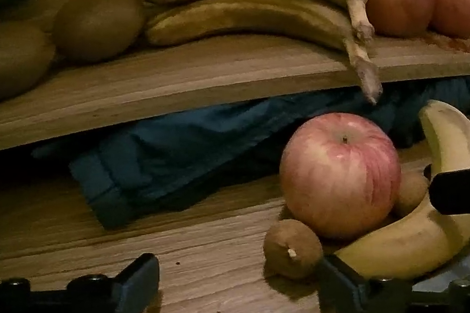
<question>To put the red apple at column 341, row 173 at the small brown kiwi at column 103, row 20, which way in the frame must it move? Answer with up or down. Return JSON.</question>
<answer>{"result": "up"}</answer>
<question>Using the curved yellow banana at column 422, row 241 as the anchor, say whether the red apple is right or left of it in the image. Return JSON.</question>
<answer>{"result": "left"}</answer>
<question>Which horizontal direction in the frame leads the curved yellow banana to the small brown kiwi? Return JSON.</question>
<answer>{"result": "left"}</answer>
